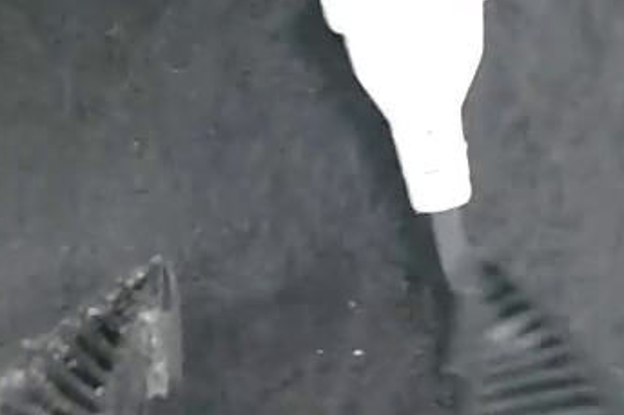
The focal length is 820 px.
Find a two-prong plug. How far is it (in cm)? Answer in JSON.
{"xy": [412, 53], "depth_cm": 12.4}
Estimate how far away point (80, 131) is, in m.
0.131
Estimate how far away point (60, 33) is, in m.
0.125
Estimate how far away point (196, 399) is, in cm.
15.3
